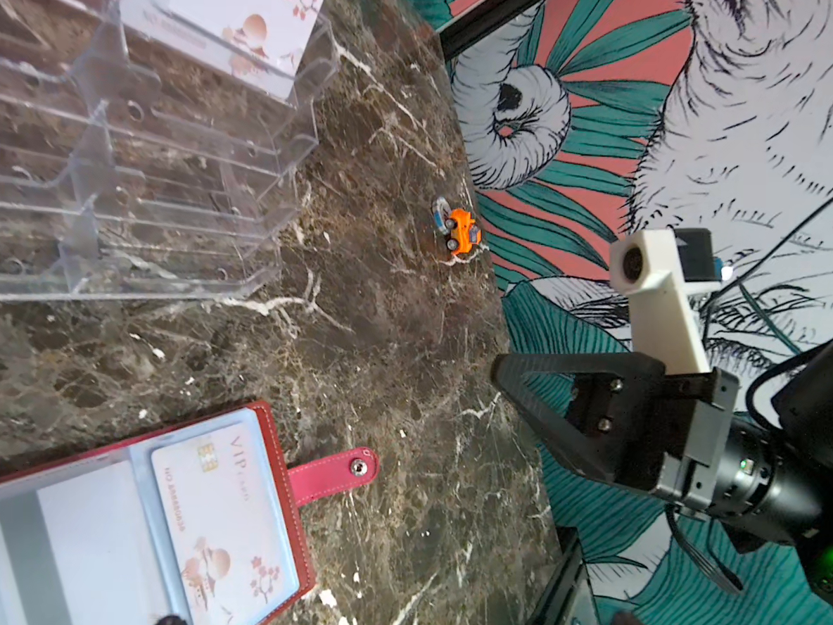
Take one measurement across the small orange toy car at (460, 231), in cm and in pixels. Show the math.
Real size ≈ 6.9 cm
Opposite edges: (442, 197), (471, 251)
Size in the image = √((471 - 442)² + (251 - 197)²) = 61 px
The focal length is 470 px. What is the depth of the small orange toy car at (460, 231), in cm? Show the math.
Depth = focal length × real size / size in the image = 470 × 6.9 / 61 = 53.2 cm
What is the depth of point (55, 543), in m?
0.173
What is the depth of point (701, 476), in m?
0.223
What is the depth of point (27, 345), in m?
0.186
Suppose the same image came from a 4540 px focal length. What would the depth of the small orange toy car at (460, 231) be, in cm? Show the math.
Depth = focal length × real size / size in the image = 4540 × 6.9 / 61 = 513.5 cm
